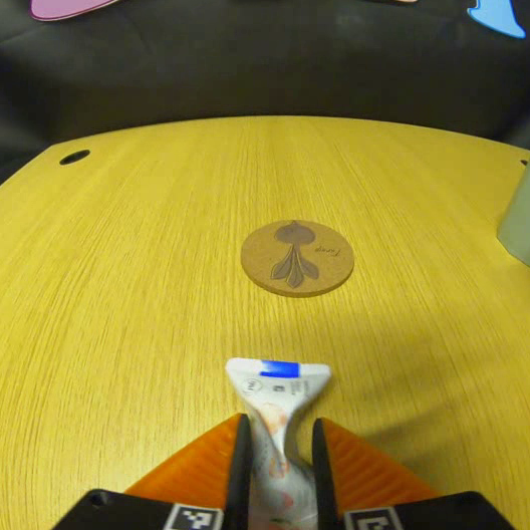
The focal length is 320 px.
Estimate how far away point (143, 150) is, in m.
0.40
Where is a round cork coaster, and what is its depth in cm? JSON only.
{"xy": [296, 255], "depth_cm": 23.9}
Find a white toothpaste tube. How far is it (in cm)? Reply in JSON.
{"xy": [278, 385], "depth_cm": 15.2}
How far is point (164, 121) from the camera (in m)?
0.48
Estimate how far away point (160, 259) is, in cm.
23.8
